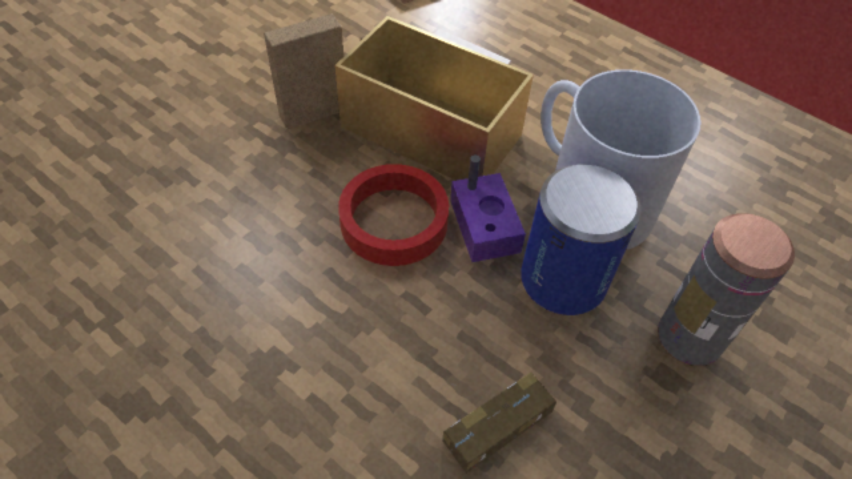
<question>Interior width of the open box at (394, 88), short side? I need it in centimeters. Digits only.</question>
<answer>8.1</answer>
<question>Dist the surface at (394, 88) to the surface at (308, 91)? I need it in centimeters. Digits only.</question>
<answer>9.8</answer>
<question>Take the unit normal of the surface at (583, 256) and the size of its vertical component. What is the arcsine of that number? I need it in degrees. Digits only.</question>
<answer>0</answer>
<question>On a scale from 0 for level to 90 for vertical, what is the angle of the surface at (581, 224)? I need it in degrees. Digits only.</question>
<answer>2</answer>
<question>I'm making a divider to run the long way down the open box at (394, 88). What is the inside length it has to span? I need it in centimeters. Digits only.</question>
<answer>15.2</answer>
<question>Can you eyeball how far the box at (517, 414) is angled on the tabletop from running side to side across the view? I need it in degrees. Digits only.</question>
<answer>35</answer>
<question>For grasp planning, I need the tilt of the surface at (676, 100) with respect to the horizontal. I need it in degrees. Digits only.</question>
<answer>90</answer>
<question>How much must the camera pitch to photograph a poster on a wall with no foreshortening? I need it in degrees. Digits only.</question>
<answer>54</answer>
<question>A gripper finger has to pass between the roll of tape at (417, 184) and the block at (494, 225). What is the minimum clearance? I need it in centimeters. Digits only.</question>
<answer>0.8</answer>
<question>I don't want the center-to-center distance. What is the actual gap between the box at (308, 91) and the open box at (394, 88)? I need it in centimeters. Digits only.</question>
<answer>0.7</answer>
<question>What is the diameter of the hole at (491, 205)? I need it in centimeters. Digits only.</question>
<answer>2.3</answer>
